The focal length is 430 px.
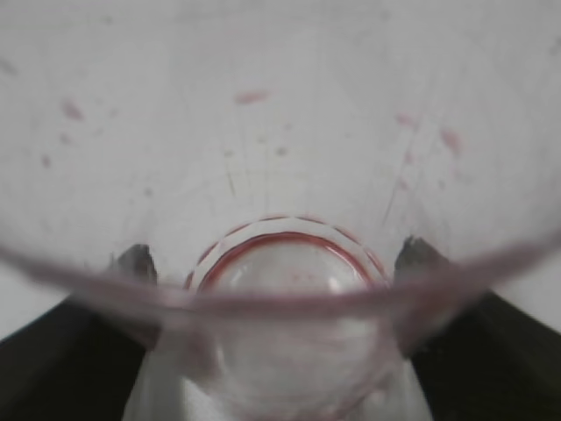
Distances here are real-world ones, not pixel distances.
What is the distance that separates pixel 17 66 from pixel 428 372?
0.593 ft

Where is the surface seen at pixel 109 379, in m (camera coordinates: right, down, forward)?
(-0.037, 0.039, 0.092)

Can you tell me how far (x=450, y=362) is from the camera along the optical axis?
0.305 ft

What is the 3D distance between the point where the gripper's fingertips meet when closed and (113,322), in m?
0.045

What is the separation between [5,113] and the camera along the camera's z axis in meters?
0.153

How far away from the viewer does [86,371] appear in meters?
0.081

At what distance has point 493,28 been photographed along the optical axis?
0.181m

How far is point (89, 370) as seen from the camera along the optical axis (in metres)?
0.083

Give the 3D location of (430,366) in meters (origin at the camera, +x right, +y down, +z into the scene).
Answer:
(0.035, 0.041, 0.103)

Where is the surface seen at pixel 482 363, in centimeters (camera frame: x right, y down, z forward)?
(3.7, 3.1, 8.0)

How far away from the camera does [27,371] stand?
0.216ft

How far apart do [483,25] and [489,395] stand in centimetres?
15.7

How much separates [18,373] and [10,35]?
0.557 feet

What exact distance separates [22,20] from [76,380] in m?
0.176

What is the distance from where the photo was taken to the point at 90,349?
0.083 meters

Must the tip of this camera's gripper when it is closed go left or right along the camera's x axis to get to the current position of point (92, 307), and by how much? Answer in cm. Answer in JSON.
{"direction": "left", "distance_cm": 3.7}

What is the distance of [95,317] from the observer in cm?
8.5

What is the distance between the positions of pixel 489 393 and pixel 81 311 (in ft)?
0.255

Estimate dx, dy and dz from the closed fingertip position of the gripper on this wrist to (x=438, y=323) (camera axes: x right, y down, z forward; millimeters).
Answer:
(37, 4, -20)

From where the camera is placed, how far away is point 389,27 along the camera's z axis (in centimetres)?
18.6
